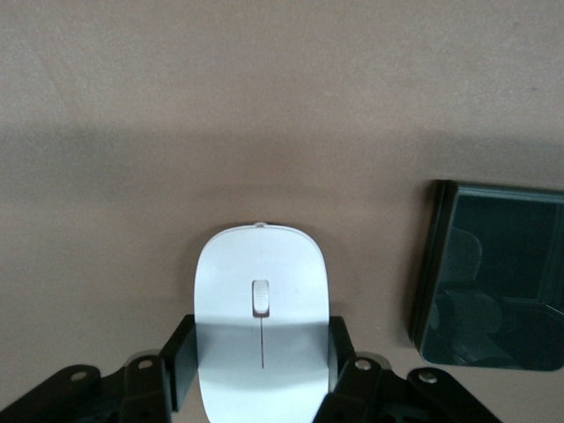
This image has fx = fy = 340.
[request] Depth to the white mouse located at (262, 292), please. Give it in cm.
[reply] 14.1 centimeters
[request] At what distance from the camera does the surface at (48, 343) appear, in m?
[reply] 0.164 meters
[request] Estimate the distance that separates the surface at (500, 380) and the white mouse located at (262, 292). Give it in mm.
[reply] 135 millimeters
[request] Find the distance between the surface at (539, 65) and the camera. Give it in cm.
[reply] 13.3 centimeters
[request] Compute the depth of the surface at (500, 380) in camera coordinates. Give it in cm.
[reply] 17.3 centimeters
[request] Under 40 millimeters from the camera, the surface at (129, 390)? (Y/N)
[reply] N
